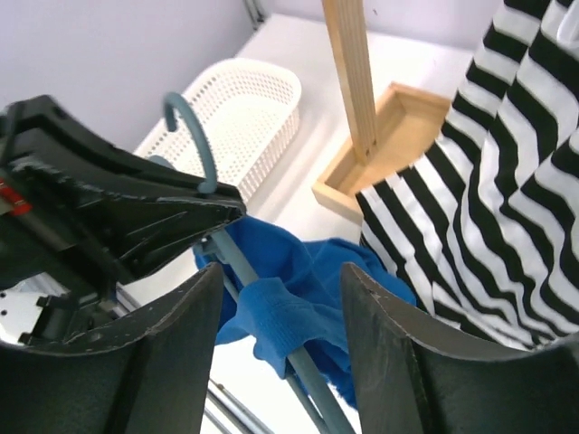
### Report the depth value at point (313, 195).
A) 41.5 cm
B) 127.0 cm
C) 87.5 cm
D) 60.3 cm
D) 60.3 cm

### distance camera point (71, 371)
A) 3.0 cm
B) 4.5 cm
B) 4.5 cm

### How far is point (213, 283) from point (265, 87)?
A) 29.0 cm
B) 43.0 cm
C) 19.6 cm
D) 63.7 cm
D) 63.7 cm

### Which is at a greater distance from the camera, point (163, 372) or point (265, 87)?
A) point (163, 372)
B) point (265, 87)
B) point (265, 87)

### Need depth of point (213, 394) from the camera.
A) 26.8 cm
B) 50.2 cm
B) 50.2 cm

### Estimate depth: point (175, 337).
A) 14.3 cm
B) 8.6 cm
B) 8.6 cm

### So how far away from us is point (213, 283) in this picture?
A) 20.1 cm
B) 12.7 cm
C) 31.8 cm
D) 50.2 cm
B) 12.7 cm

